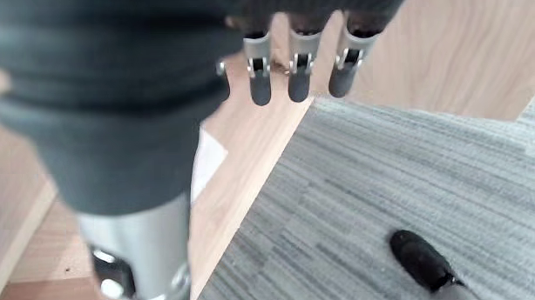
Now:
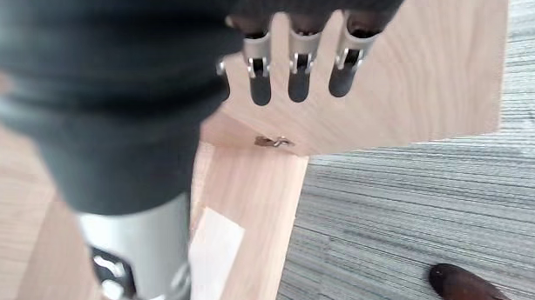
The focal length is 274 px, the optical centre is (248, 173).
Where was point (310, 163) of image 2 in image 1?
[313, 106]
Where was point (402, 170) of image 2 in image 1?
[403, 137]
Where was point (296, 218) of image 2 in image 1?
[282, 156]
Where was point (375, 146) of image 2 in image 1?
[386, 105]
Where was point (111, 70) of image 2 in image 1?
on the gripper
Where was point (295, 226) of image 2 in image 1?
[279, 164]
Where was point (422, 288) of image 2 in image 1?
[381, 246]
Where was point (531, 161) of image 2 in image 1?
[529, 161]
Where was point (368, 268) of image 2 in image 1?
[336, 217]
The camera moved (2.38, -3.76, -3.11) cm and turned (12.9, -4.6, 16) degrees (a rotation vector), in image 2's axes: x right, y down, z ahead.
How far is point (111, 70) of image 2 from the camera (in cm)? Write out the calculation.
Match in image 1: it moves with the camera, so can't triangulate
Estimated depth ≈ 5.0 cm
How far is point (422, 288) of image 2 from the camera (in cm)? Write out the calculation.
Match in image 1: (381, 246)
Lens distortion: small
With the camera's turn undone = (381, 246) rotated by (-12.9, 4.6, -16) degrees = (447, 272)
Shift in x = 447 - 422 = 25 px
Pixels from centre = 447 - 248 = 199 px
Depth = (focal length · move right - pixels from centre · move ahead) / shift = (274 · 2.38 - 199 · (-3.11)) / 25 = (652.12 - (-618.89)) / 25 = 1271.01 / 25 = 50.8 cm
